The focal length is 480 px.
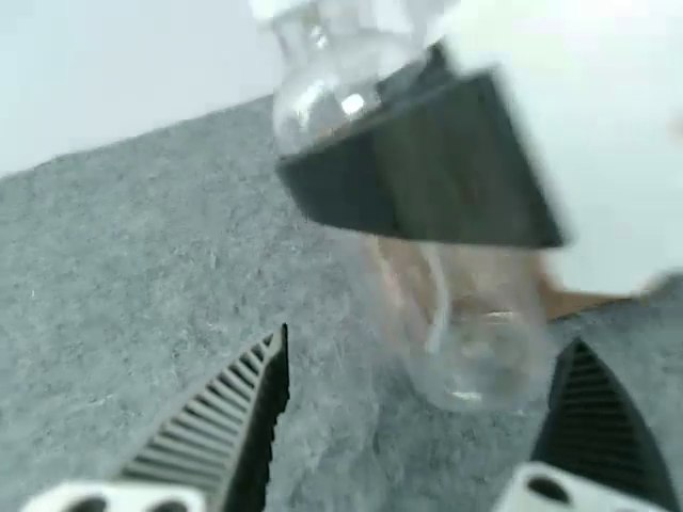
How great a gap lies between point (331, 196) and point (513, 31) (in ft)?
0.175

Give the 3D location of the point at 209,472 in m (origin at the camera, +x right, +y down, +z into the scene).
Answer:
(-0.022, 0.035, 0.080)

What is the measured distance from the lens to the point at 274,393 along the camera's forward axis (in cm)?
10.9

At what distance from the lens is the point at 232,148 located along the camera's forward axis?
1.137ft

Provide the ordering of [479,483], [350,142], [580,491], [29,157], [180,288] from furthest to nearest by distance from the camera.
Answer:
[29,157]
[180,288]
[479,483]
[350,142]
[580,491]

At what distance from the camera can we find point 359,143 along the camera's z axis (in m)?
0.095

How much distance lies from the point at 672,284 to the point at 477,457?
134 mm

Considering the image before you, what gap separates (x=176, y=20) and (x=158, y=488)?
0.394m

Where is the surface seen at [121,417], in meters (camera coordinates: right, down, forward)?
(-0.111, 0.080, 0.245)

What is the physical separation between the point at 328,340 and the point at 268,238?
0.261ft

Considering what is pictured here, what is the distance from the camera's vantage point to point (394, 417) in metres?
0.226

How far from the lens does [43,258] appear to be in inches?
12.36

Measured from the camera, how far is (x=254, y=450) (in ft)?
0.301

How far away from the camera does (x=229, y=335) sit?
261mm

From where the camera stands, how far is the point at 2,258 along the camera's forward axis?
320 millimetres

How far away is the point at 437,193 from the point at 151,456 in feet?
0.224

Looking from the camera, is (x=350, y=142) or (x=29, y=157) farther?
(x=29, y=157)

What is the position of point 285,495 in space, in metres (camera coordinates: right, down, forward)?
(-0.025, 0.106, 0.217)

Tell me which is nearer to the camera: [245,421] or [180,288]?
[245,421]

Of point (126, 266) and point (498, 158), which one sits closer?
point (498, 158)

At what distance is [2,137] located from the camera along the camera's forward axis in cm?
40.1

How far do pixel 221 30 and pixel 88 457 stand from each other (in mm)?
326

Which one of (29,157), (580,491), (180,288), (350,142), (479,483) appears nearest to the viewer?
(580,491)
